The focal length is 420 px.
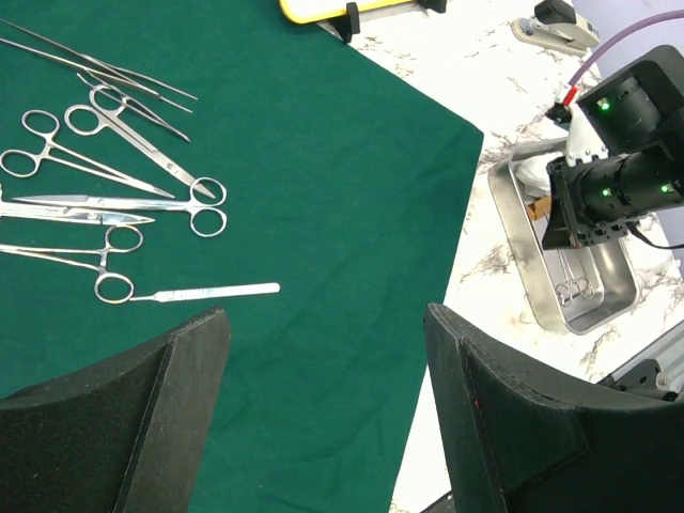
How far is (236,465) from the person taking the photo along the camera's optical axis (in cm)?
34.7

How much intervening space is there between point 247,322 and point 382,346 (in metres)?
0.14

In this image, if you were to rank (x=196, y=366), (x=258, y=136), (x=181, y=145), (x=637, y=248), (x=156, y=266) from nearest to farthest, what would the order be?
(x=196, y=366)
(x=156, y=266)
(x=181, y=145)
(x=258, y=136)
(x=637, y=248)

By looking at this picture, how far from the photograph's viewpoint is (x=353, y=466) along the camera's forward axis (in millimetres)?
388

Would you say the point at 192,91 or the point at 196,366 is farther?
the point at 192,91

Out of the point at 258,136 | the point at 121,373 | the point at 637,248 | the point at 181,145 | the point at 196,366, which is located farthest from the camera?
the point at 637,248

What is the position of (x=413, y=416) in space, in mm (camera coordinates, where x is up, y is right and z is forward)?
(-156, 68, 423)

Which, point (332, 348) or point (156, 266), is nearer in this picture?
point (156, 266)

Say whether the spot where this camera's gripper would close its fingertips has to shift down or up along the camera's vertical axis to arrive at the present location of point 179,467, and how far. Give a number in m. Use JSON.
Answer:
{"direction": "down", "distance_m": 0.032}

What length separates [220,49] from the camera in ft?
1.35

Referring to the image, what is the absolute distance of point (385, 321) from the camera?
0.43 m

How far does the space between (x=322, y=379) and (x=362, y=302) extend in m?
0.09

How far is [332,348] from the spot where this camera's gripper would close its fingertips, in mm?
262

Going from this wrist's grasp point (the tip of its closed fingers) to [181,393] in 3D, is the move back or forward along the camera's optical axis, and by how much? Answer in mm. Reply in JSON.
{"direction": "back", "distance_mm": 45}

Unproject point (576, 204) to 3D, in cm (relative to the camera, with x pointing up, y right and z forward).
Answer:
(5.9, 23.8, 43.0)

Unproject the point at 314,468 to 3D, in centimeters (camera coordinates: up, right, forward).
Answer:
(-18.5, -2.8, 37.3)

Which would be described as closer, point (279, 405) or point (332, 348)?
point (279, 405)

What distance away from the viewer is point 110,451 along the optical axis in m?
0.07

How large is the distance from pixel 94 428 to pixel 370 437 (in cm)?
36.6

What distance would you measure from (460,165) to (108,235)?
39.0 centimetres

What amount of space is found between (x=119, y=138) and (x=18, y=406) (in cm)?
35.7

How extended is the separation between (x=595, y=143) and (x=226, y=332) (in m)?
0.44

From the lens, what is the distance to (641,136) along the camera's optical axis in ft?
1.10

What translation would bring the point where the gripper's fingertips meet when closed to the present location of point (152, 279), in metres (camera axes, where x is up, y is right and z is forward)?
(0.004, -0.155, 0.201)

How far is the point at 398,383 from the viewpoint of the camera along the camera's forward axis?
42.4 cm

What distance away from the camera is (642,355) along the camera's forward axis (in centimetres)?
59.8

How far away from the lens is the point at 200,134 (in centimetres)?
38.9
